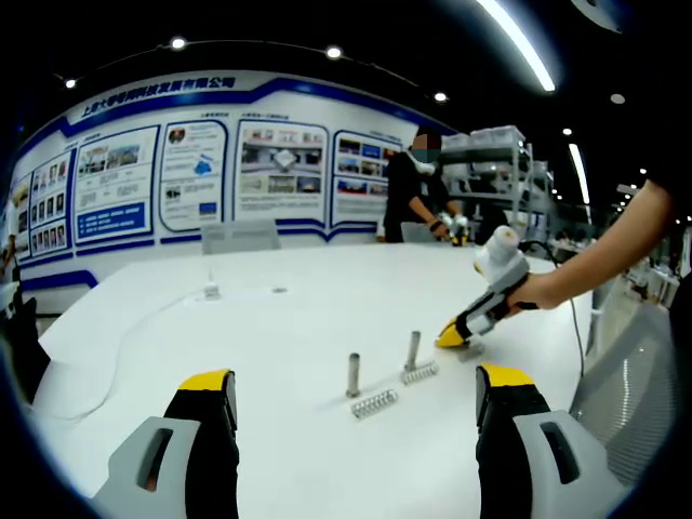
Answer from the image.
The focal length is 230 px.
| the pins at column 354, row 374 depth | 22.4 cm. |
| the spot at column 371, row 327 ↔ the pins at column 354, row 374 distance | 17.9 cm. |
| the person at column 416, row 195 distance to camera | 150.8 cm. |
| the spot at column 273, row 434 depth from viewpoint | 16.9 cm. |
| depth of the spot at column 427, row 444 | 16.0 cm. |
